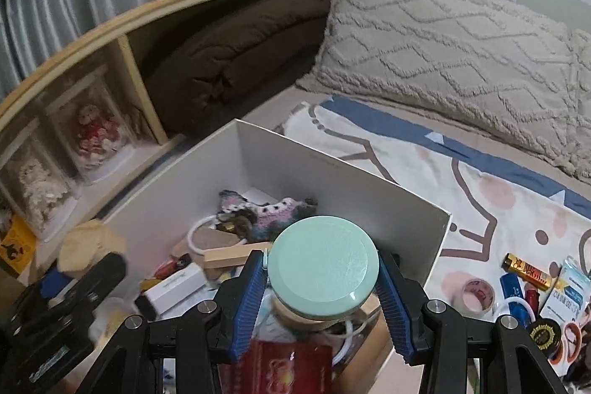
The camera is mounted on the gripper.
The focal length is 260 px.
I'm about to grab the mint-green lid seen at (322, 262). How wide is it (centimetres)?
4.7 centimetres
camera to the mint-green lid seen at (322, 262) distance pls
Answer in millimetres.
108 millimetres
